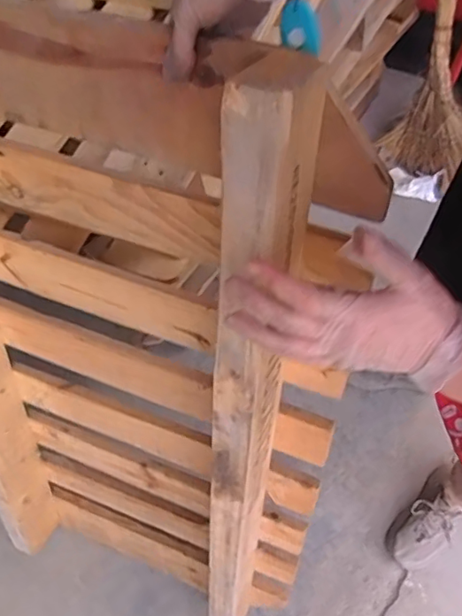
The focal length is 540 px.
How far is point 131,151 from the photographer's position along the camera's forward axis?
0.560m

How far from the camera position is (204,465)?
0.813 meters

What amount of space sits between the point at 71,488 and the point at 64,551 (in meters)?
0.199

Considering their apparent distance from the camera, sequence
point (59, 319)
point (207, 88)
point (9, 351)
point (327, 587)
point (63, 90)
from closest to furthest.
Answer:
point (207, 88)
point (63, 90)
point (59, 319)
point (9, 351)
point (327, 587)

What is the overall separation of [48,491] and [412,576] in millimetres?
779

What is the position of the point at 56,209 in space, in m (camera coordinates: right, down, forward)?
(-0.206, -0.116, 0.652)

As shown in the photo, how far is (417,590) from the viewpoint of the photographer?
1.069m

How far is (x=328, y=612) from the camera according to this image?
1073 millimetres

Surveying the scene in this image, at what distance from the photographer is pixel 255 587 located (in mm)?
1008

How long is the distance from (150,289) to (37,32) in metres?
0.286

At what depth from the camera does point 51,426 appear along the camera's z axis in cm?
97.2

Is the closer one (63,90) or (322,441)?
(63,90)

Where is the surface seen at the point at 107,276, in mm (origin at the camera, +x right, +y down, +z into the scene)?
(-152, -38, 678)

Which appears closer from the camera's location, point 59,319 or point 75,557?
point 59,319

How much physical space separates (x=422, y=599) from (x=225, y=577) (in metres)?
0.502

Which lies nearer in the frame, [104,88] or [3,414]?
[104,88]

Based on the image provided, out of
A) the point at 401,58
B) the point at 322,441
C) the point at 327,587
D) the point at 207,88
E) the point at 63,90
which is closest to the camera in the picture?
the point at 207,88

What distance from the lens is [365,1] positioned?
1.067 meters

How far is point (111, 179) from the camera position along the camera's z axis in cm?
59.3

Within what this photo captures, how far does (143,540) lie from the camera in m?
1.105

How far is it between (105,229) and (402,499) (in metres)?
0.894

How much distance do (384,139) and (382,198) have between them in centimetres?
118.9

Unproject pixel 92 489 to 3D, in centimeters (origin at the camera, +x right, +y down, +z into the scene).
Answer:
(-27.2, 36.0, 106.4)
